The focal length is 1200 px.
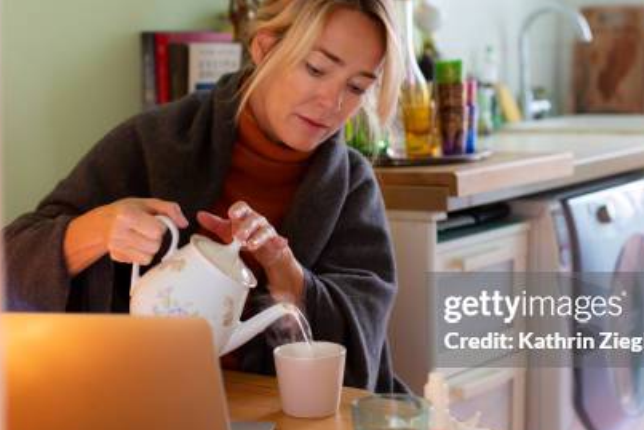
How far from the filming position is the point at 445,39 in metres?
3.39

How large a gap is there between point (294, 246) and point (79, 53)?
2.44 ft

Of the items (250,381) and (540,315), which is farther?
(540,315)

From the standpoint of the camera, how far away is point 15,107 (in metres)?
2.14

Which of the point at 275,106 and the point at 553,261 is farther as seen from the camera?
the point at 553,261

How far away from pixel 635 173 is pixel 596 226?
412 millimetres

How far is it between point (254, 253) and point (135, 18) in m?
0.94

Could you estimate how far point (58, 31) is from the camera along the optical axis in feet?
7.25

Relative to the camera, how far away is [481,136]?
10.6 feet

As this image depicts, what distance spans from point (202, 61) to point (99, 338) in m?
1.38

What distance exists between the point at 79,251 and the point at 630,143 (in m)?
1.81

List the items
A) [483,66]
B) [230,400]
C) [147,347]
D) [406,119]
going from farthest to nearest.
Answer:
[483,66] → [406,119] → [230,400] → [147,347]

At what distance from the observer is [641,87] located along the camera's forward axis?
391 cm

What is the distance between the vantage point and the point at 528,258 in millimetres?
2620

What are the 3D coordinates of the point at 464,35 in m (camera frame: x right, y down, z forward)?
(0.42, -0.52, 3.50)

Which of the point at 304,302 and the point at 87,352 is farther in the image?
the point at 304,302

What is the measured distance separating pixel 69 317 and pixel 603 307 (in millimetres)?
2111

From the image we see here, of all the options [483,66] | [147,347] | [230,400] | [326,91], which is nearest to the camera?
[147,347]

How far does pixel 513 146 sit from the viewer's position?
2.87m

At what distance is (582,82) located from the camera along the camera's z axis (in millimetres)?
4027

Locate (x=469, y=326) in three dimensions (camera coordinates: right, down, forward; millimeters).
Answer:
(316, 241, 2573)

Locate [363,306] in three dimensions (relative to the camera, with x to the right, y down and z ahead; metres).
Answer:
(0.06, 0.13, 1.67)

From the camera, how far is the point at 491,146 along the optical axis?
114 inches
